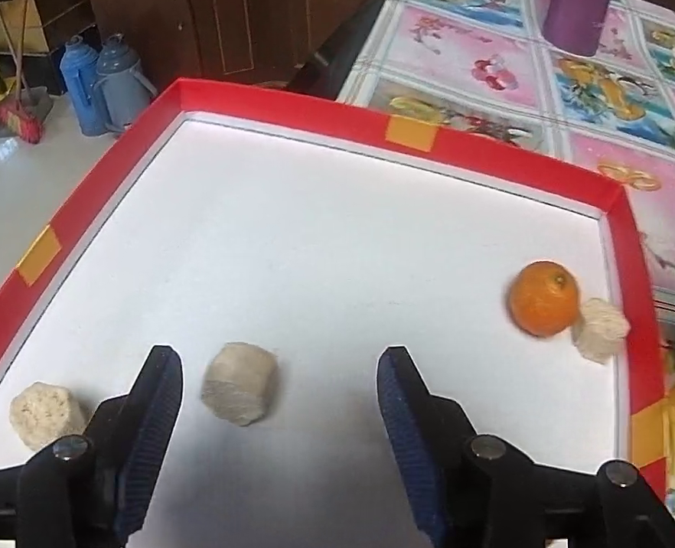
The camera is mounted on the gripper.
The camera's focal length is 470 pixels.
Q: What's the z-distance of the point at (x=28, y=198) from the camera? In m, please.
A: It's 1.311 m away.
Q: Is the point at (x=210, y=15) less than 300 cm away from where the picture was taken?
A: Yes.
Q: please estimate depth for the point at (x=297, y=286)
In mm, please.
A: 198 mm from the camera.
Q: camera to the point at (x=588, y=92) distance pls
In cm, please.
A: Around 34.1 cm.
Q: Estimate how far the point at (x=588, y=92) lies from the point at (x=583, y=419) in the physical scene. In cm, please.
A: 29.1 cm or so.
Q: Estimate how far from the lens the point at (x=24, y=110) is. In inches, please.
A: Approximately 58.4 in.
